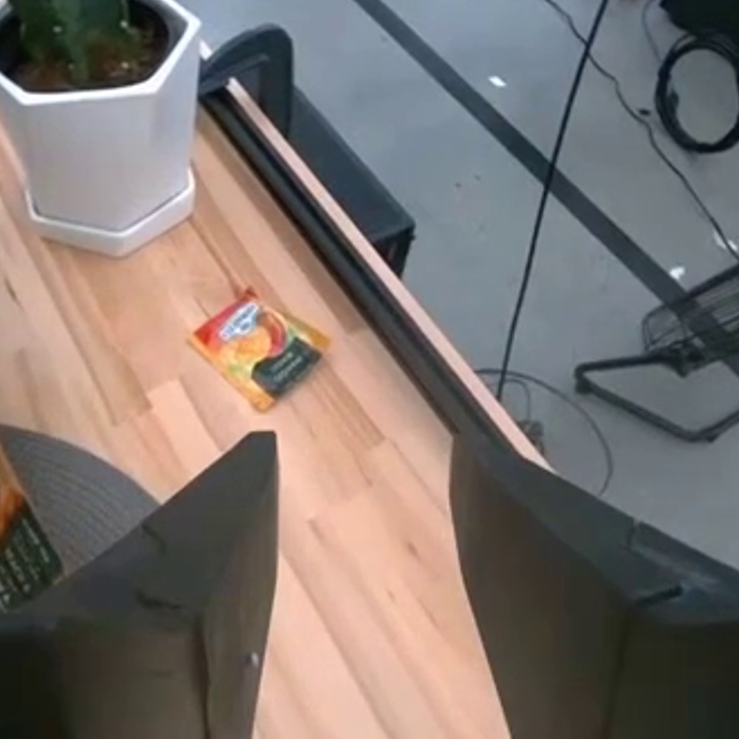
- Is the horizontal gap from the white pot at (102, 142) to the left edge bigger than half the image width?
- No.
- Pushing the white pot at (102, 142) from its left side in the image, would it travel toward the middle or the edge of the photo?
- The middle.
